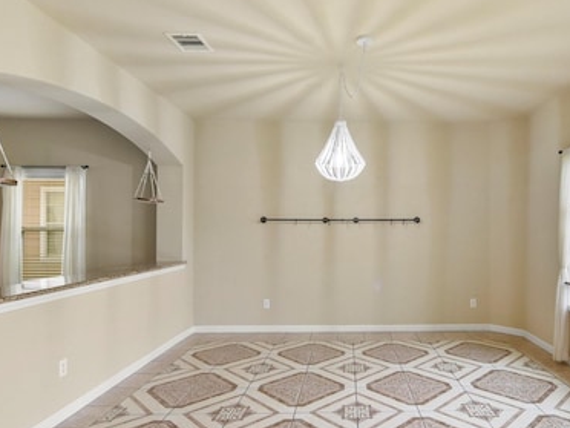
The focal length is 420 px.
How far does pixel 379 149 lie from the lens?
548 centimetres

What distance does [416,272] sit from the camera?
5373 mm

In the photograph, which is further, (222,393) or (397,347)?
(397,347)

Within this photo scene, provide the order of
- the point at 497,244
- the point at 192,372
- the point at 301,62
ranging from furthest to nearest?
the point at 497,244
the point at 192,372
the point at 301,62

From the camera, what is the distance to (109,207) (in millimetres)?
5674

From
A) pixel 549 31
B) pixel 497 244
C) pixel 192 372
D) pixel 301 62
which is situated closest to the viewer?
pixel 549 31

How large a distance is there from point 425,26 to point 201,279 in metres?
4.16

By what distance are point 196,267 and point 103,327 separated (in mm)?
1915

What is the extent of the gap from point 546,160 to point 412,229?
1815 millimetres

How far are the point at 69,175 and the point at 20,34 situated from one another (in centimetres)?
293

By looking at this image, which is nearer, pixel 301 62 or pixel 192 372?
pixel 301 62

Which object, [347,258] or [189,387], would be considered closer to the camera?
[189,387]

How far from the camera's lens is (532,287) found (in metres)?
4.73

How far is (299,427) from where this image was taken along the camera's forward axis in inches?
117

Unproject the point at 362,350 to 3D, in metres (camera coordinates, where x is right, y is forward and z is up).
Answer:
(0.89, 4.65, -1.54)

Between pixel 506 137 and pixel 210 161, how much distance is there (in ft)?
12.6

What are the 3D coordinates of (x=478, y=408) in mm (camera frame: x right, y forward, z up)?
(1503, 3034, -1510)

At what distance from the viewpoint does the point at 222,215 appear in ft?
18.8

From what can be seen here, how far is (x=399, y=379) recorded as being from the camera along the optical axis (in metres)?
3.73

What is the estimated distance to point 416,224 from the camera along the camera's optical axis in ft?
17.7

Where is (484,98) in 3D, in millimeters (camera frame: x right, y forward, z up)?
(2182, 4312, 1254)

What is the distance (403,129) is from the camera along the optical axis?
5.43m

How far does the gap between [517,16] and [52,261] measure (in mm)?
5625
